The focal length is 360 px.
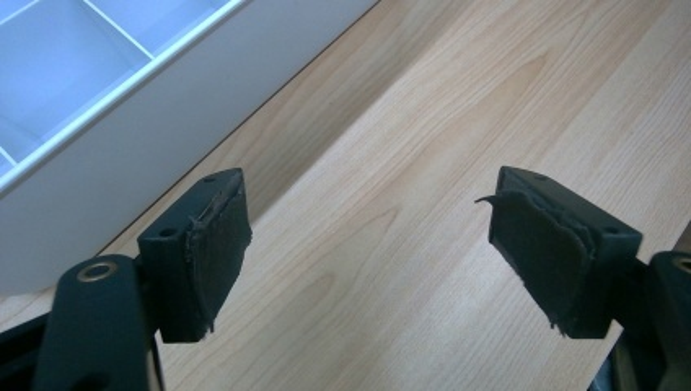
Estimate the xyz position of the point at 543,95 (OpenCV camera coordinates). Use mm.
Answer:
(121, -62, 216)

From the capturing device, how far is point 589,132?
21.0 centimetres

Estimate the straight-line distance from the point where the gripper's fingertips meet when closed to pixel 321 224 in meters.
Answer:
0.081

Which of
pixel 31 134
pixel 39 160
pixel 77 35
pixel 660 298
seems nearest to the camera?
pixel 660 298

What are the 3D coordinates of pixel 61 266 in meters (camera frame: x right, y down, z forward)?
(-0.125, 0.031, 0.154)

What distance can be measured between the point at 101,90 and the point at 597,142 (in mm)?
285

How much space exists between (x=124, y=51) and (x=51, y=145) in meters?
0.084

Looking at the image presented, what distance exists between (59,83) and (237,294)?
0.151 metres

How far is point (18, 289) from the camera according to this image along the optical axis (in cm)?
14.2

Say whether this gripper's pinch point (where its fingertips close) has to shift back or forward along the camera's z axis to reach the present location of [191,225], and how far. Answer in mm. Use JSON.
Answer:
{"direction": "back", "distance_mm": 33}

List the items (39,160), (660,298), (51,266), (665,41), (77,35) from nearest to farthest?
(660,298)
(39,160)
(51,266)
(77,35)
(665,41)

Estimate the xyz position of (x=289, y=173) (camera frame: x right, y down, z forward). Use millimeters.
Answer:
(-30, -12, 191)

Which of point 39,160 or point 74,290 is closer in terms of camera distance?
point 74,290

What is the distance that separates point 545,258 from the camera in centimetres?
8.2

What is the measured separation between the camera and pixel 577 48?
0.228m

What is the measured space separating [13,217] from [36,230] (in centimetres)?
1.4

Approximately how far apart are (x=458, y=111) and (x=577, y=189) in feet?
0.262

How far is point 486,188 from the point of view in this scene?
0.196 metres

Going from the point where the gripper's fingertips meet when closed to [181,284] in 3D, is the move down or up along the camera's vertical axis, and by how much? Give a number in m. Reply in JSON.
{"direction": "down", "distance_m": 0.023}

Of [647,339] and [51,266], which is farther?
[51,266]

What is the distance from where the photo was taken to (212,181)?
0.098 metres

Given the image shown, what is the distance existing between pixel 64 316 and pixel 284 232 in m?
0.125

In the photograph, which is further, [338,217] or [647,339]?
[338,217]

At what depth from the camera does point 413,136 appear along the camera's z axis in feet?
0.664

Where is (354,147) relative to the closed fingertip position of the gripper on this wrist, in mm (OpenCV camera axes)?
(0, -22, 90)

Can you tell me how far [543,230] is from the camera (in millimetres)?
82

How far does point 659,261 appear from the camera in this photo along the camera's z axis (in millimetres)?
66
